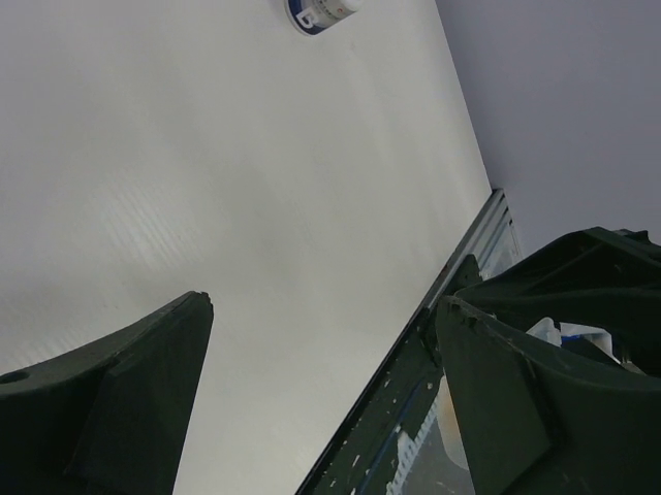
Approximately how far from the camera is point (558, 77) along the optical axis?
0.640 metres

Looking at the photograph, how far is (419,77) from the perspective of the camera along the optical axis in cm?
58.7

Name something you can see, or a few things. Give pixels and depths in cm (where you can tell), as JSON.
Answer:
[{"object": "black base rail", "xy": [412, 414], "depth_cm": 51.8}, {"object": "small bottle", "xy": [320, 12]}]

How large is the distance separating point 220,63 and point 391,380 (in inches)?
15.29

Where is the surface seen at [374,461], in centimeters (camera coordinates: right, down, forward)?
(4.9, 24.1, 45.8)

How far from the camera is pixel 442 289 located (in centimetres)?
59.3

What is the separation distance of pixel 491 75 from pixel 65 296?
704mm

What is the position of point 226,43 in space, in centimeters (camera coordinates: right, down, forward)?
(-9.0, -17.6, 34.4)

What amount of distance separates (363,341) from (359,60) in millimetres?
331

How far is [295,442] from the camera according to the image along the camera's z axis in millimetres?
377

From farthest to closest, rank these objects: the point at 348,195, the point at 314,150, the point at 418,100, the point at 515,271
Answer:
the point at 418,100, the point at 348,195, the point at 314,150, the point at 515,271

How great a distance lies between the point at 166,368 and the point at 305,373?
297mm

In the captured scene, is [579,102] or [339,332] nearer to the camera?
[339,332]

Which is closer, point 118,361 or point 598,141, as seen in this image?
point 118,361

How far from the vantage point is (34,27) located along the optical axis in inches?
9.59

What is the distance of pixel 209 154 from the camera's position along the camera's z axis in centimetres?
32.7

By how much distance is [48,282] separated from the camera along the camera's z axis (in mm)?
242

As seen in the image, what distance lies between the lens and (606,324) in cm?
17.5
